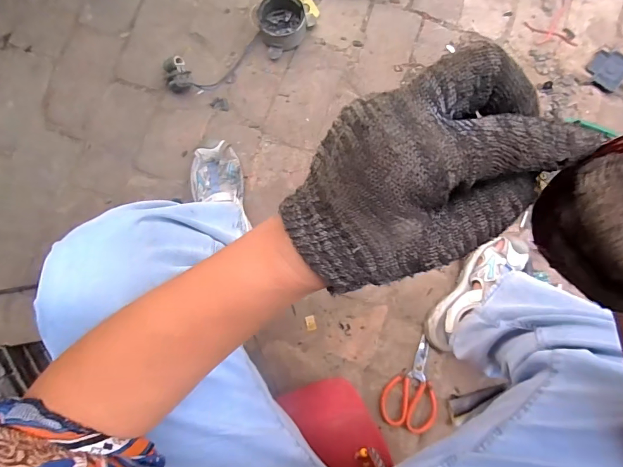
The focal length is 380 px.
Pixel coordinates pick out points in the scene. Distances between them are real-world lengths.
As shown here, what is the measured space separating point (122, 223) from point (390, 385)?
630 mm

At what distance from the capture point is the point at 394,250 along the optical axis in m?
0.17

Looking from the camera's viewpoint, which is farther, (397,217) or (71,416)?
(71,416)

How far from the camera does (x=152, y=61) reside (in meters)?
0.82

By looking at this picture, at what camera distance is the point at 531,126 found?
0.490ft

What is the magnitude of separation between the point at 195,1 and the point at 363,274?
2.965 ft

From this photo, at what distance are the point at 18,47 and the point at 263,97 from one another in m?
0.53

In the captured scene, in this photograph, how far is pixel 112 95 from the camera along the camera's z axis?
808 mm

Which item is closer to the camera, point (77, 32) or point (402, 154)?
point (402, 154)

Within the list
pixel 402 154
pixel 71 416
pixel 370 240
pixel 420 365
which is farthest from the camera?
pixel 420 365

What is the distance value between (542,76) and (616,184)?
0.87m

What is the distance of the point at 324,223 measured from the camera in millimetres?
177

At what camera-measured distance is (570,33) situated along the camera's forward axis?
84.7 cm

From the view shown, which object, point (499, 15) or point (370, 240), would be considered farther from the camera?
point (499, 15)

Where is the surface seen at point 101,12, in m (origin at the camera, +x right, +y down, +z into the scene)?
(-0.459, -0.484, 0.830)

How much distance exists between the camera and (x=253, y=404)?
399 mm

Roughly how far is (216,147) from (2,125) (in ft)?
1.51

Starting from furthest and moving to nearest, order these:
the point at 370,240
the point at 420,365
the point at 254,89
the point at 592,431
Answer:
the point at 254,89, the point at 420,365, the point at 592,431, the point at 370,240

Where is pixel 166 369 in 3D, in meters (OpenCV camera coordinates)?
(-0.083, 0.078, 0.224)

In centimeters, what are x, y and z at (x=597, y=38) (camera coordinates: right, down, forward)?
(65.5, -44.6, 83.9)

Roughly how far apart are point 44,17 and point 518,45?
1.04m

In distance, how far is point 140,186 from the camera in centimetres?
81.2

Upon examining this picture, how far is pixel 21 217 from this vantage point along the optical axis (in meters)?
0.81
